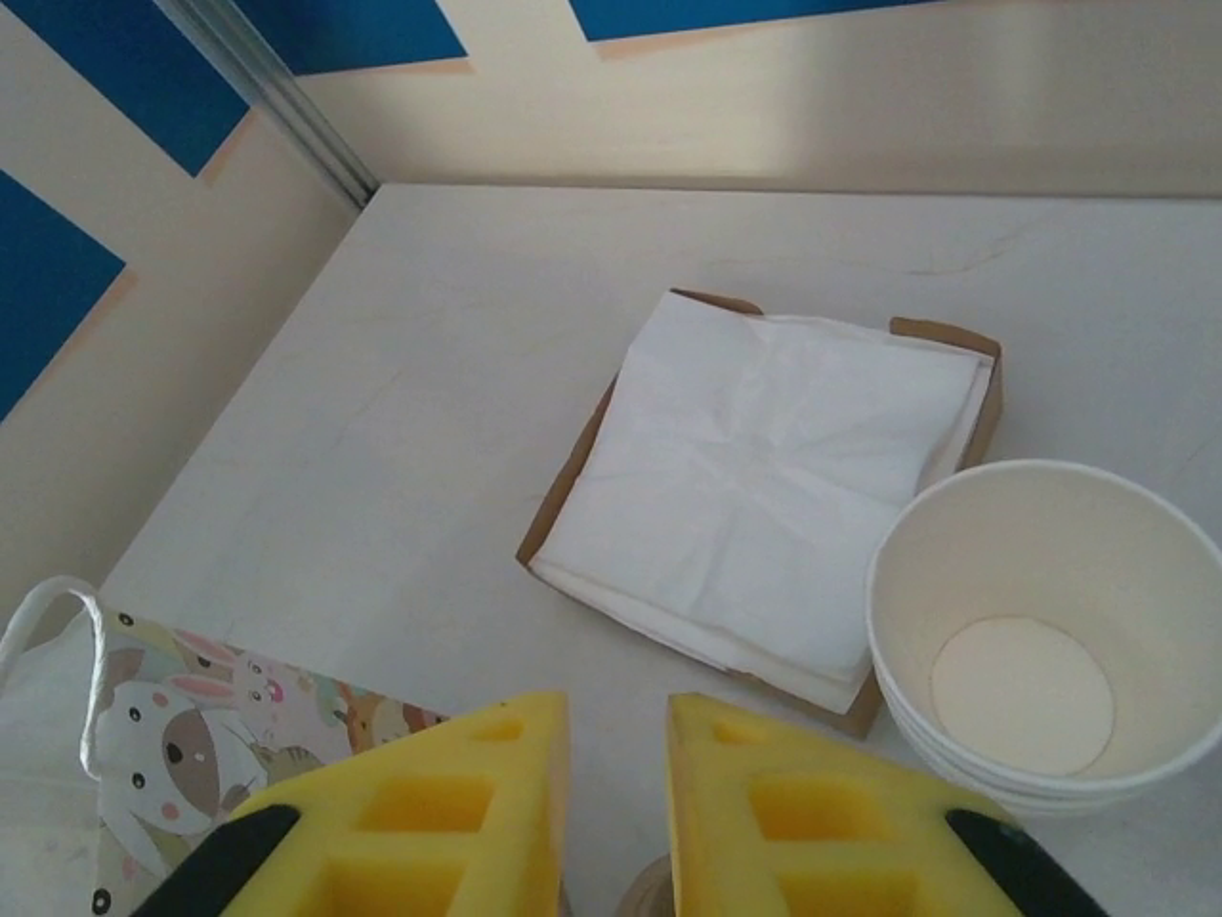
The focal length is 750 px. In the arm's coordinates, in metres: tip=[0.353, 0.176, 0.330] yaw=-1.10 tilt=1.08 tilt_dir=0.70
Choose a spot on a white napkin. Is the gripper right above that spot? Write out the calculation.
White napkin: at (760, 453)
Where the gripper would land: (881, 878)
Gap right in the picture ~ -0.025 m
Gap up in the picture ~ 0.208 m
Picture right, in the arm's axes = (cos(yaw), sin(yaw)) = (cos(-1.10), sin(-1.10)) = (0.454, -0.891)
Picture up, in the arm's axes = (-sin(yaw), cos(yaw)) = (0.891, 0.454)
Move = gap right * picture right + gap up * picture up = -0.025 * (0.454, -0.891) + 0.208 * (0.891, 0.454) = (0.174, 0.117) m
Target = tip + move = (0.353, 0.176) + (0.174, 0.117) = (0.527, 0.293) m
Distance to move = sqrt(0.174**2 + 0.117**2) = 0.210 m
Lined up (within 0.02 m)? 0.210 >= 0.02, so no
